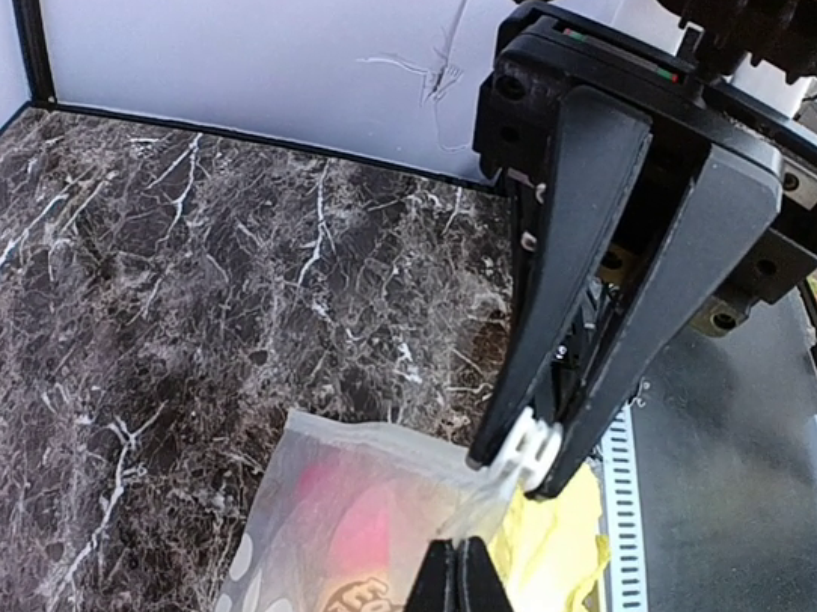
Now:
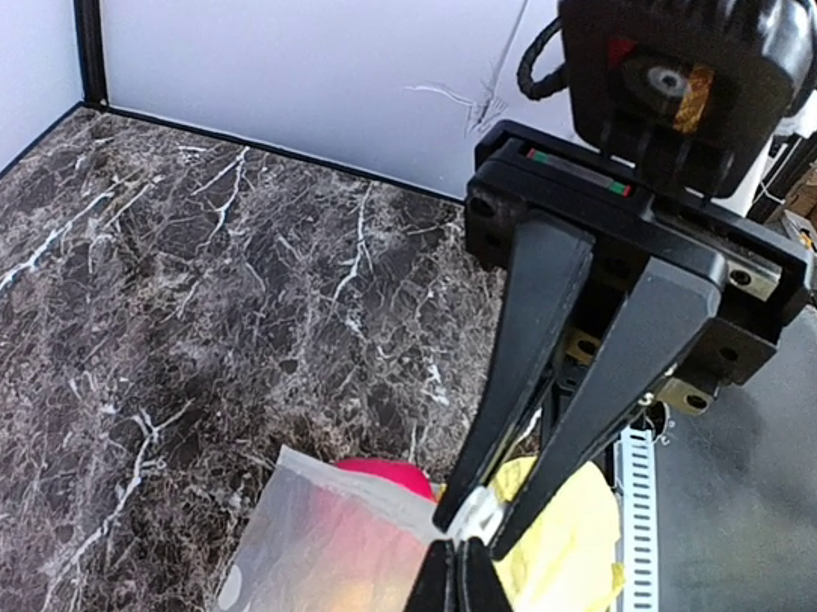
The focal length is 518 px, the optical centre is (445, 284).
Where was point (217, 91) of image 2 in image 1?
[166, 78]
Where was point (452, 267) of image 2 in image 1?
[416, 241]
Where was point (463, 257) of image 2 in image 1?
[426, 229]
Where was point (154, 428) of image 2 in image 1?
[131, 435]
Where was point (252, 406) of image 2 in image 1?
[226, 402]
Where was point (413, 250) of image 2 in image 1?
[375, 227]
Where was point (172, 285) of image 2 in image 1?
[135, 285]
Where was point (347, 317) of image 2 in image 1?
[313, 301]
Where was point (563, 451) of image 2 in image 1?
moved
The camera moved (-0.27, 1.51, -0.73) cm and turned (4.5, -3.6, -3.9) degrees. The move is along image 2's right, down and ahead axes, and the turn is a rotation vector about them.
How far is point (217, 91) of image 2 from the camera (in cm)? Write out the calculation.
Same point in image 1: (166, 78)
Lens distortion: too large to triangulate
Estimated depth ≈ 65.6 cm
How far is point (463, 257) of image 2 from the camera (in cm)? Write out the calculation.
Same point in image 1: (426, 229)
Lens distortion: small
With the camera's turn undone = (426, 229) rotated by (-4.5, 3.6, 3.9) degrees = (461, 270)
Disparity in y = 270 - 257 = 13 px
Pixels from centre = 270 - 284 = -14 px
Depth = (focal length · move down - pixels from centre · move ahead) / disparity = (518 · 1.51 - (-14) · (-0.73)) / 13 = (782.18 - 10.22) / 13 = 771.96 / 13 = 59.4 cm
